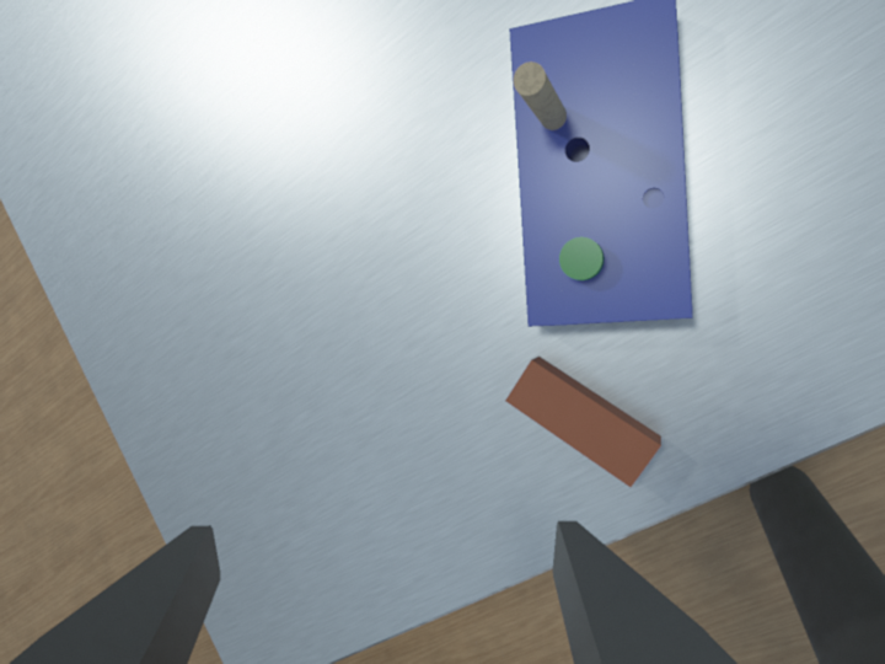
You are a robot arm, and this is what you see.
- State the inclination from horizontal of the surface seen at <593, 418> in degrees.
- 0°
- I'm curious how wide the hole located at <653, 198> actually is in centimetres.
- 1.0 centimetres
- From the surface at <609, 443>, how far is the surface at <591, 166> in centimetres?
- 14.8 centimetres
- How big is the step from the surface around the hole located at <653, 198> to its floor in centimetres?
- 0.3 centimetres
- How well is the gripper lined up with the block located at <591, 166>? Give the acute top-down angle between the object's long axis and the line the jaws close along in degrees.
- 86°
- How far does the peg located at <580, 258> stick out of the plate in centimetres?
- 1.1 centimetres
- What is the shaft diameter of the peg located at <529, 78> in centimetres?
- 1.4 centimetres
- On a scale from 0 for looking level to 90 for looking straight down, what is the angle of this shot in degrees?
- 70°
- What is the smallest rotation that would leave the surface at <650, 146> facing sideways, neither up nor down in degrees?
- 90°
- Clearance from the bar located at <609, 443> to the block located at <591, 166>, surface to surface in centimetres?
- 1.9 centimetres
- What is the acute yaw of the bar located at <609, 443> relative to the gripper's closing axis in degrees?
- 32°
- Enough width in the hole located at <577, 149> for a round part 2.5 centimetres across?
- no
